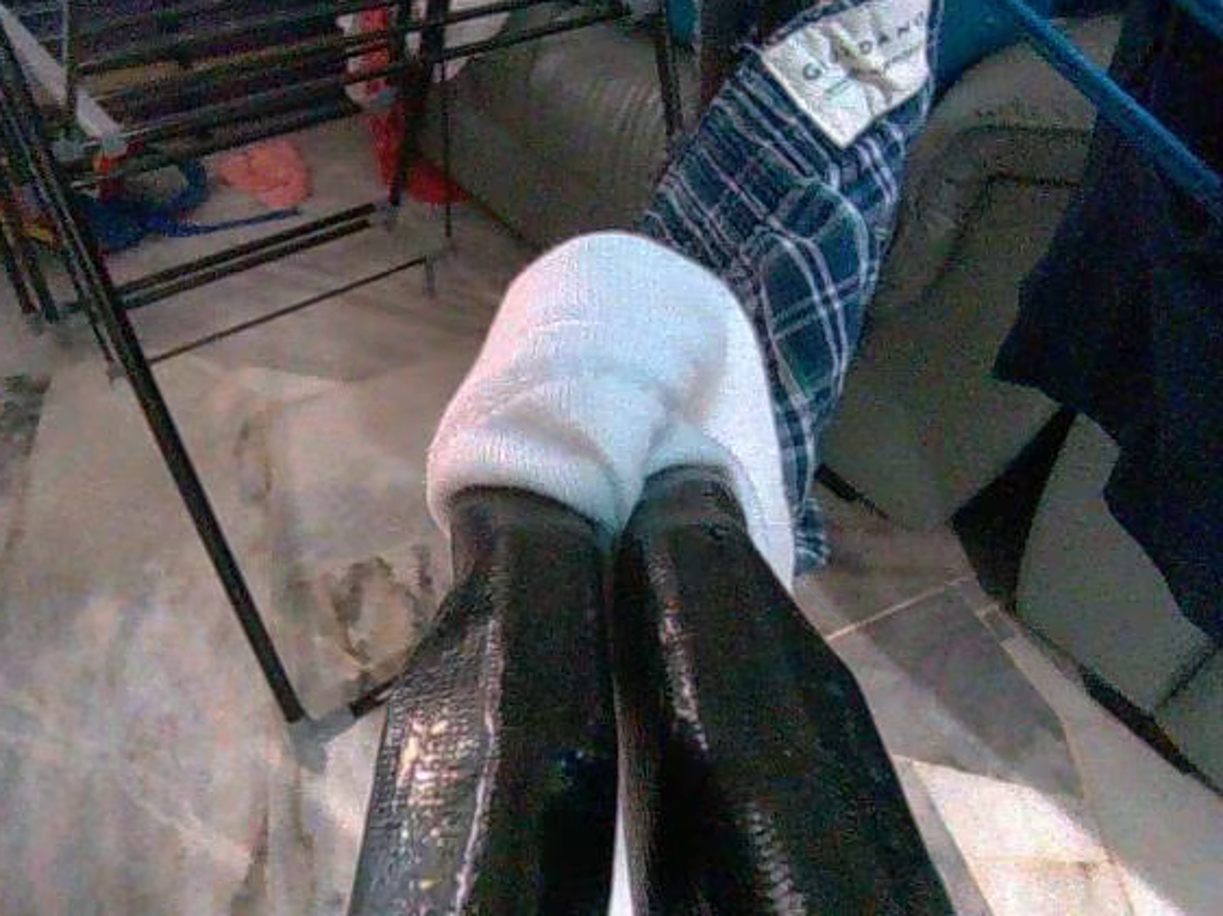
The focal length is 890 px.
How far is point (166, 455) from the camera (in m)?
0.654
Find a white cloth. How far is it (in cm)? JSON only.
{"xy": [616, 375], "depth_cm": 9.0}
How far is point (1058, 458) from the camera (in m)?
0.794
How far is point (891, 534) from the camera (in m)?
0.976
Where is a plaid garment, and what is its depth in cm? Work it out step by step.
Location: (780, 205)
Edge pixels: (653, 197), (884, 250)
Size in pixels = sqrt((884 - 653)**2 + (250 - 197)**2) = 237 px
True size ~ 8.1 cm
Depth = focal length * true size / size in pixels = 890 * 8.1 / 237 = 30.4 cm
